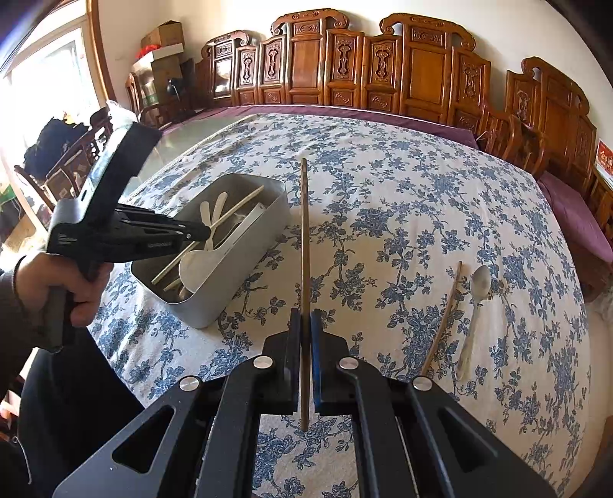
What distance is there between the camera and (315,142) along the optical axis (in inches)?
20.12

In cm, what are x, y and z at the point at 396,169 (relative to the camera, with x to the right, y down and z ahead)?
(17.8, -17.2, 41.1)

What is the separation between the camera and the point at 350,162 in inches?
17.13

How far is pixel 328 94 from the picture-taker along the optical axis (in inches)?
45.12

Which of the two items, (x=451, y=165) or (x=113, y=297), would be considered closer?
(x=113, y=297)

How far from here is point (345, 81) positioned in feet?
3.464

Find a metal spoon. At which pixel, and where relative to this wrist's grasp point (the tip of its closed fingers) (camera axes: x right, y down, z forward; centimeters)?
(477, 297), offset (20.5, 1.0, 9.5)

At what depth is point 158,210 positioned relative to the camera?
1.295 feet

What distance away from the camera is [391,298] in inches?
9.41

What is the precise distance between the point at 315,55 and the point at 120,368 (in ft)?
5.269

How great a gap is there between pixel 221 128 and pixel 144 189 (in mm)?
372

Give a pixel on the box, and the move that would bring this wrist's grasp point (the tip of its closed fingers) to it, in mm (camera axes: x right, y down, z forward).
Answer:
(245, 264), offset (-68, -29, 130)

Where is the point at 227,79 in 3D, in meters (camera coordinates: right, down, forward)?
(-0.595, -1.370, 1.354)

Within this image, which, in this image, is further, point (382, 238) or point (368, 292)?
point (382, 238)

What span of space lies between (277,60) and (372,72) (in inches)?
24.95

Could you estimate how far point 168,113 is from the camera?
1.381 meters

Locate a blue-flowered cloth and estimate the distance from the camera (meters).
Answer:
[402, 199], 0.348 meters

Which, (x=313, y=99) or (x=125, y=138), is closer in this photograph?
(x=125, y=138)

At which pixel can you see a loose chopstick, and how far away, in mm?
[445, 316], 215 mm

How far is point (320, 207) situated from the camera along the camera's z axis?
1.135 ft

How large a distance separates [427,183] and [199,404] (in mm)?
449

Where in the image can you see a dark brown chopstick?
(305, 230)
